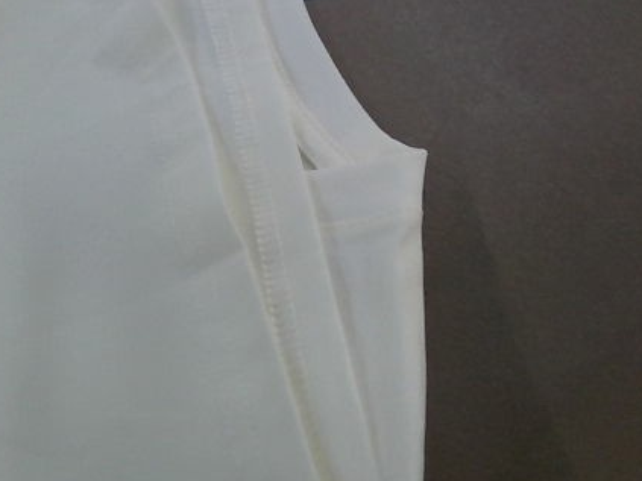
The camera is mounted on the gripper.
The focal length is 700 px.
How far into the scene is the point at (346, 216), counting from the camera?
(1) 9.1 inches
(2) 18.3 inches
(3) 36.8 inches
1
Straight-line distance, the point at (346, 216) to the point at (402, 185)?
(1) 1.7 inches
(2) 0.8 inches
2
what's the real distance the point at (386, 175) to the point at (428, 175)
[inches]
0.6 inches
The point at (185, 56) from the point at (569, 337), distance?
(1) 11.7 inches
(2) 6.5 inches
2
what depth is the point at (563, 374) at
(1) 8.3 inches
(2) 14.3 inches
1
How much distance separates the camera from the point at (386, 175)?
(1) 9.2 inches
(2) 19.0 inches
1
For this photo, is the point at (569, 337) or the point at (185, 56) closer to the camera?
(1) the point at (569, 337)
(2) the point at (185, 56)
1
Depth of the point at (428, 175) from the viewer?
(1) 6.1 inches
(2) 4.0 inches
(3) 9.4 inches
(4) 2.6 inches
3
